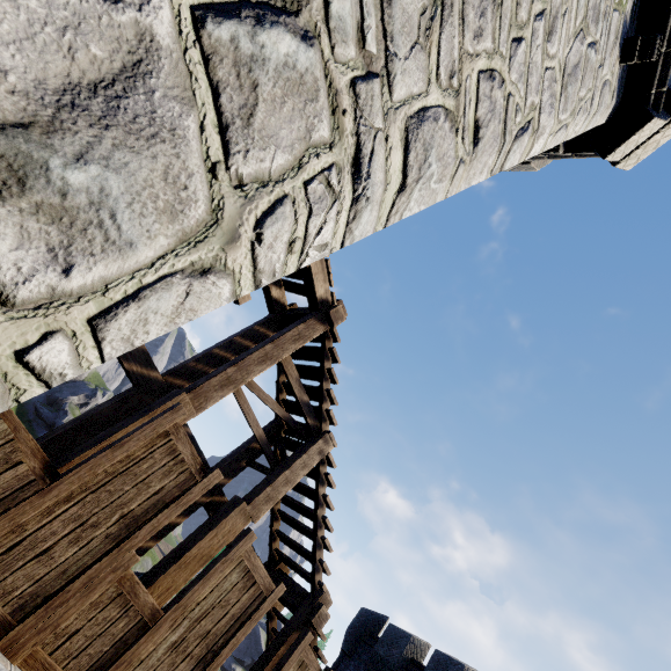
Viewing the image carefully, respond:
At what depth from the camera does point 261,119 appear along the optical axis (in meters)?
1.42

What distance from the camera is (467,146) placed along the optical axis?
2629 mm

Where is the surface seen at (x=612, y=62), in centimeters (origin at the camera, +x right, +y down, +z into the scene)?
(393, -387, 510)

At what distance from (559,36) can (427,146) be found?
8.32 ft

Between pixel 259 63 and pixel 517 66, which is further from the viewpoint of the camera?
pixel 517 66

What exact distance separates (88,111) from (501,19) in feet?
9.39

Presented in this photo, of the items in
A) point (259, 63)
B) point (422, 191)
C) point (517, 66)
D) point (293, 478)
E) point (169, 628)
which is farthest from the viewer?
point (293, 478)

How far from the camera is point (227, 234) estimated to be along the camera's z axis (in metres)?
1.43

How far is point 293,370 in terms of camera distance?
640 centimetres

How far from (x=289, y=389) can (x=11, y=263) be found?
6908mm

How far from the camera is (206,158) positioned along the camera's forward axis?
4.28 feet

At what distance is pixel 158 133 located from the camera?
1.18m

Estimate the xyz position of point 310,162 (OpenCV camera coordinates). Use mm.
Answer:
(-109, -759, 1634)

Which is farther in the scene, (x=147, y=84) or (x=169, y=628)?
(x=169, y=628)

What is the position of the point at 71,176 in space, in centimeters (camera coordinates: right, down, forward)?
(-72, -44, 105)

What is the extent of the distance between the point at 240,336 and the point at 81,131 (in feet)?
20.4

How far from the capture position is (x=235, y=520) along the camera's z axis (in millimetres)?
5568

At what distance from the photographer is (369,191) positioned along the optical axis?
197 cm

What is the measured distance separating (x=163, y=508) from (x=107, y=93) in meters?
4.26

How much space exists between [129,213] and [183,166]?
0.80 feet

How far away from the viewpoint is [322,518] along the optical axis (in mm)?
6726

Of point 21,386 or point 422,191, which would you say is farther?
point 422,191

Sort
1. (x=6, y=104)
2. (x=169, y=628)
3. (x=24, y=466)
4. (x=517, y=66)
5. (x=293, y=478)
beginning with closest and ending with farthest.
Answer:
(x=6, y=104), (x=517, y=66), (x=24, y=466), (x=169, y=628), (x=293, y=478)
